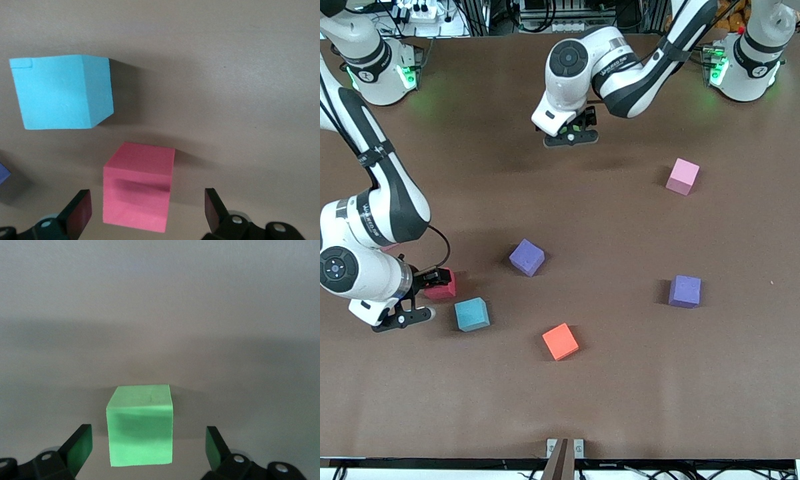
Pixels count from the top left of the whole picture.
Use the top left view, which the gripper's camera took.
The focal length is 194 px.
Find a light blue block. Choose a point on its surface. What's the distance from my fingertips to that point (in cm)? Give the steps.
Where the fingertips would meet: pixel (148, 191), depth ≈ 16.4 cm
Light blue block: pixel (62, 92), depth ≈ 15.4 cm
Ahead = object depth - fingertip depth = 15.4 - 16.4 = -1.0 cm
Right of the fingertips ≈ -6.8 cm
Down from the fingertips ≈ -8.2 cm
Straight-line distance = sqrt(ahead^2 + right^2 + down^2) = sqrt((-1.0)^2 + (-6.8)^2 + (-8.2)^2) = 10.7 cm
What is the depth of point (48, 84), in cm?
15.3
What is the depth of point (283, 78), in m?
0.187
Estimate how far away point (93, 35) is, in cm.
19.6
